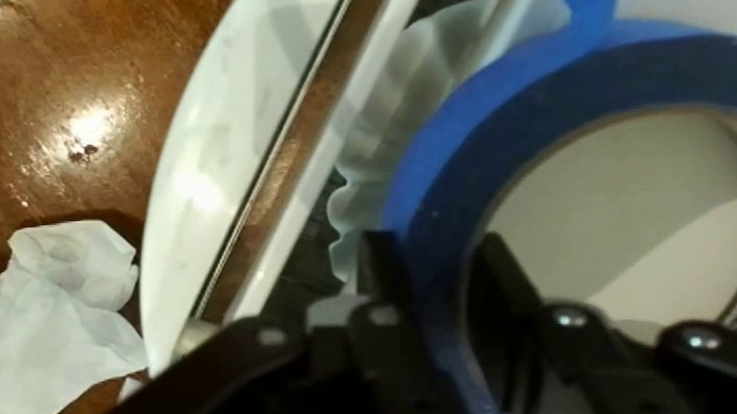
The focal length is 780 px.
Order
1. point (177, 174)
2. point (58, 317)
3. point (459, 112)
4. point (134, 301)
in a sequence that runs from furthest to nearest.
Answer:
point (134, 301), point (58, 317), point (177, 174), point (459, 112)

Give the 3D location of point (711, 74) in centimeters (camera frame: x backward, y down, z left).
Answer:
(-15.6, -2.5, -6.4)

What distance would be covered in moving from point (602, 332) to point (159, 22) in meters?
0.287

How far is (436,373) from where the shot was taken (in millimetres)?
106

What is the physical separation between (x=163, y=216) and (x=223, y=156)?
0.072ft

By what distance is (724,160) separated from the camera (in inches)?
7.72

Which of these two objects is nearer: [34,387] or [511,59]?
[511,59]

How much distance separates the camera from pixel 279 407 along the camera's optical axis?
0.117 m

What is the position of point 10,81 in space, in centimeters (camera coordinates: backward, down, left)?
(-35.4, -5.9, 16.9)

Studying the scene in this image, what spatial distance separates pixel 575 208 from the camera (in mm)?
196

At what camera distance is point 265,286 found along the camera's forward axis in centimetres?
19.6

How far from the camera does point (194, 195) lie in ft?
0.618

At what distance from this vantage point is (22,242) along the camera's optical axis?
0.368 metres

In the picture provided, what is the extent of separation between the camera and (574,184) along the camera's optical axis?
7.64 inches

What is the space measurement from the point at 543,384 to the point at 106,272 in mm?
289

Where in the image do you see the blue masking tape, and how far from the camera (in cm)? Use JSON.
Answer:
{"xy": [675, 69], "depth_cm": 15.5}

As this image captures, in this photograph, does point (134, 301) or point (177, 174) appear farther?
point (134, 301)

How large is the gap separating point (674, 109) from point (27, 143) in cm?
30.5
